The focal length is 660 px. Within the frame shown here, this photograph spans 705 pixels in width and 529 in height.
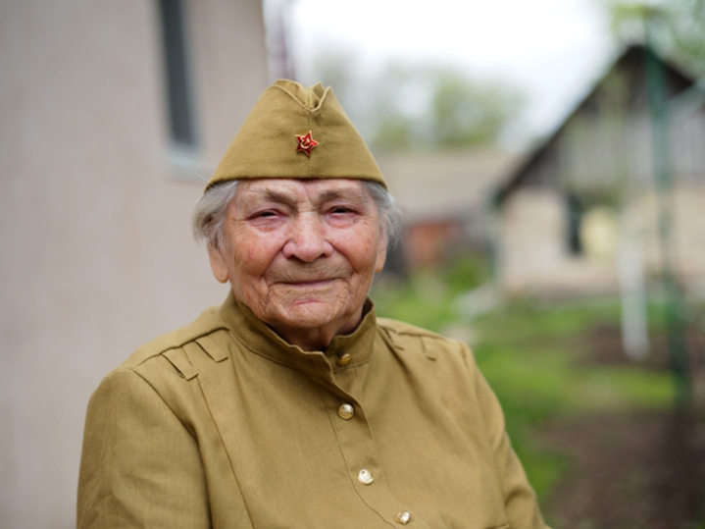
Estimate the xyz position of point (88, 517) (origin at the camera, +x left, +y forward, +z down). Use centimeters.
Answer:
(58, 145, 56)

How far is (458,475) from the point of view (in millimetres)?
1786

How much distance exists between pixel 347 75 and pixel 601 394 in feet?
98.8

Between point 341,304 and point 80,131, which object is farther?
point 80,131

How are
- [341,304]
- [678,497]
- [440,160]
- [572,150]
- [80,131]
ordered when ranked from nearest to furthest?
[341,304], [80,131], [678,497], [572,150], [440,160]

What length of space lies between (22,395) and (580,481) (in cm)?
388

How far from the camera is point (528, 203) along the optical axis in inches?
620

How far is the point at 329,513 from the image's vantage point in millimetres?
1552

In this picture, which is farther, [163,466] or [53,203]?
[53,203]

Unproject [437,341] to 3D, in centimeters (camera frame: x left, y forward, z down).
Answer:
(-28, 217, 25)

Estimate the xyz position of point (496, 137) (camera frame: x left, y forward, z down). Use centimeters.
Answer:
(-985, 4504, -865)

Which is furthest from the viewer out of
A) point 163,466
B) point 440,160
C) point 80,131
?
point 440,160

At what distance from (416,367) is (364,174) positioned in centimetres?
63

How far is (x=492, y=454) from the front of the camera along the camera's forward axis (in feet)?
6.34

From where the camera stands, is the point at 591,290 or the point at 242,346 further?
the point at 591,290

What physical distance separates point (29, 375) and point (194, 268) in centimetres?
192

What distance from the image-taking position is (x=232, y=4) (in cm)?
577

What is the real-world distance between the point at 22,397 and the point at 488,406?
2.06 m

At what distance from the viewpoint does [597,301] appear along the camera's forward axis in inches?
551

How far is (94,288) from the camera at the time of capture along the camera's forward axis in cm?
352

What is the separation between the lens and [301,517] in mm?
1521

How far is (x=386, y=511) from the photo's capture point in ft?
5.26

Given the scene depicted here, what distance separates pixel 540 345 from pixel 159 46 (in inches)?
306
